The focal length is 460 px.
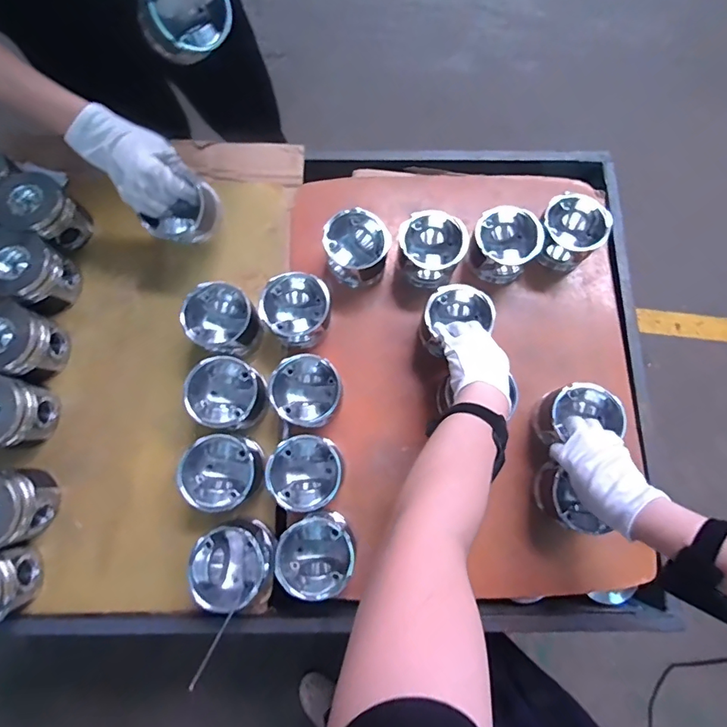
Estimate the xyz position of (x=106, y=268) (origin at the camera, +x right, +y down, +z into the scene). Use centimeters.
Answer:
(-40.5, -15.3, 72.7)

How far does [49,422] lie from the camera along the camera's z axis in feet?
2.166

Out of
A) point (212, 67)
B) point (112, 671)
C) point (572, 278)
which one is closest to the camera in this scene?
point (572, 278)

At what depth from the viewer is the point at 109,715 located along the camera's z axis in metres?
1.328

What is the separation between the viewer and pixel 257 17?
1575 mm

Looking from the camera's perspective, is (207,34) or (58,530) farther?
(58,530)

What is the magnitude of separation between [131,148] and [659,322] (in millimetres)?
1465

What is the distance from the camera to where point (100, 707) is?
4.378ft

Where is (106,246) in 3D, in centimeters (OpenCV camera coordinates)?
(-41.8, -19.3, 74.6)

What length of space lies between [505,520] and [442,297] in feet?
1.108

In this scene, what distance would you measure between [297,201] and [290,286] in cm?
18.9

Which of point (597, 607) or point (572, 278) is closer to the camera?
point (597, 607)

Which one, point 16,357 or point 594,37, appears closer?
point 16,357

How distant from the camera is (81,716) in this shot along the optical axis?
132.6 centimetres

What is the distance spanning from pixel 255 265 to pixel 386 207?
0.237 metres

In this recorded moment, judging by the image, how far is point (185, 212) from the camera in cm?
65.0

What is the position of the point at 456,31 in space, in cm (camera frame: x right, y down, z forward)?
(37.2, -133.2, 175.9)

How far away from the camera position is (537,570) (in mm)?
641

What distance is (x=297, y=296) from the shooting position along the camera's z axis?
0.661m

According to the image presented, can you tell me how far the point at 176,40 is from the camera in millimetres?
541

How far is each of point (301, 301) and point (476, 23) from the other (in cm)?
170.9

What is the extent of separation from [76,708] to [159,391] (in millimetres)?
1202

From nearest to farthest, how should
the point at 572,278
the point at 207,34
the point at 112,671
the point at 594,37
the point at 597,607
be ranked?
the point at 207,34 → the point at 597,607 → the point at 572,278 → the point at 112,671 → the point at 594,37
